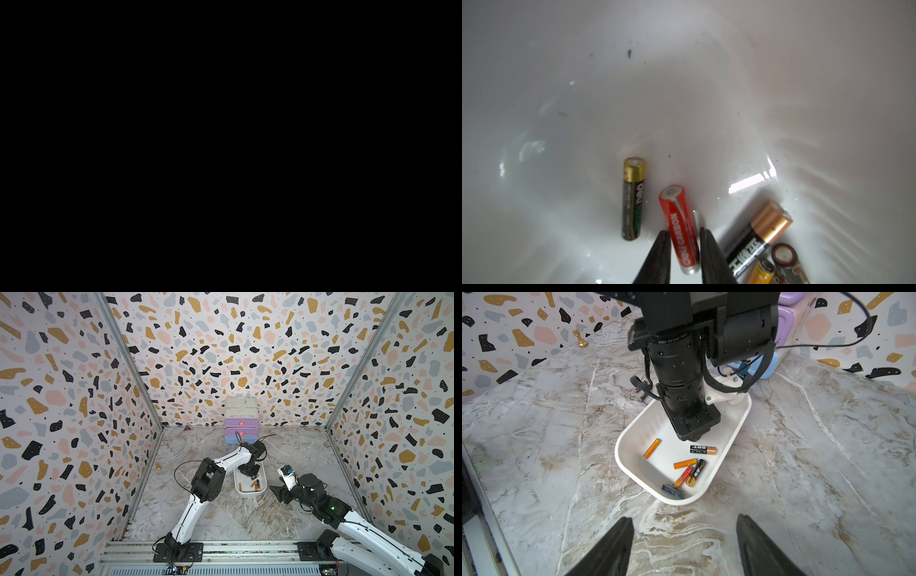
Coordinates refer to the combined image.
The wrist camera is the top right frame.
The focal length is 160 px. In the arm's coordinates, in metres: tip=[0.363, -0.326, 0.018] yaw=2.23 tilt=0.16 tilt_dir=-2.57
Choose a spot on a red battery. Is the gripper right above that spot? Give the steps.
Red battery: at (677, 221)
Where the gripper would land: (686, 238)
Error right in the image ≈ -0.004 m
Error up in the image ≈ 0.017 m
Image right, in the arm's axes = (cos(yaw), sin(yaw)) = (cos(2.23), sin(2.23)) = (-0.612, 0.790)
Image up, in the arm's axes = (-sin(yaw), cos(yaw)) = (-0.790, -0.612)
Move = error right × image right + error up × image up = -0.004 × (-0.612, 0.790) + 0.017 × (-0.790, -0.612) = (-0.011, -0.014) m
New position = tip + move = (0.363, -0.326) + (-0.011, -0.014) = (0.352, -0.340) m
Length of the move = √((-0.011)² + (-0.014)²) = 0.018 m
Lined up (within 0.02 m)? 0.018 < 0.02, so yes
